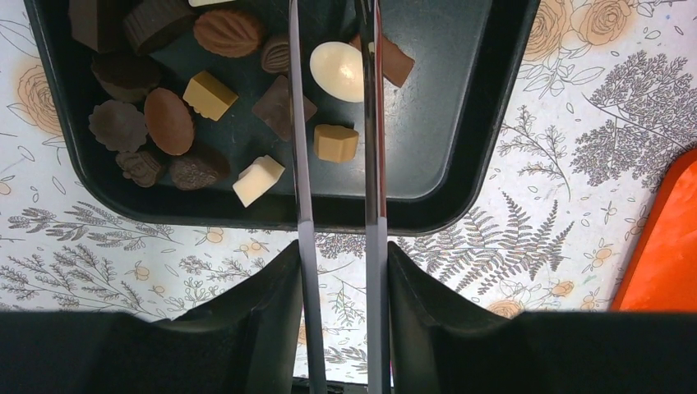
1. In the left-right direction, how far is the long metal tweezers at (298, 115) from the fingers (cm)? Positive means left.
1.9
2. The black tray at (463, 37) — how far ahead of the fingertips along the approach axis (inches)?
4.7
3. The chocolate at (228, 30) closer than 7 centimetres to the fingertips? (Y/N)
N
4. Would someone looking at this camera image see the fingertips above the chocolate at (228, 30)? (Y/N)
N
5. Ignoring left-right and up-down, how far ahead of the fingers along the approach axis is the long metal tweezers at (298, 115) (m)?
0.036
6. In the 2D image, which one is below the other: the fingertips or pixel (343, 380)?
pixel (343, 380)
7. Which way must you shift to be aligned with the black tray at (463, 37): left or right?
right
